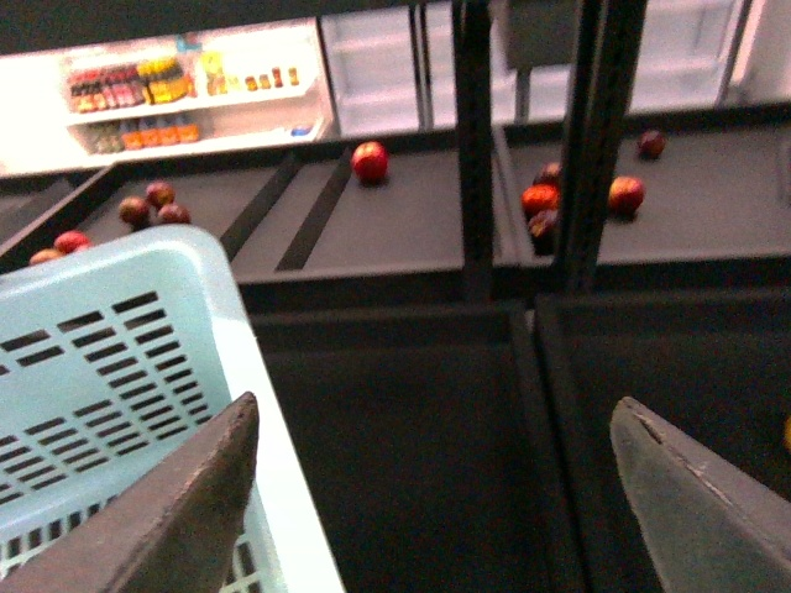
Approach-axis distance from fingertips to the basket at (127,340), please. (Unit: metres)
Answer:
0.166 metres
Must the end effector translate rightward to align with the basket?
Answer:
no
